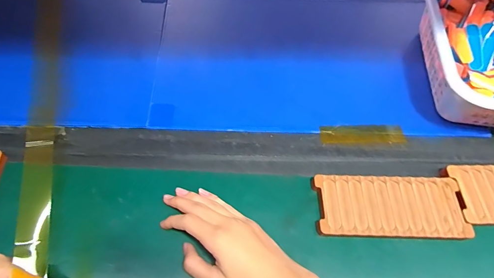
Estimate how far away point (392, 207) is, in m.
0.381
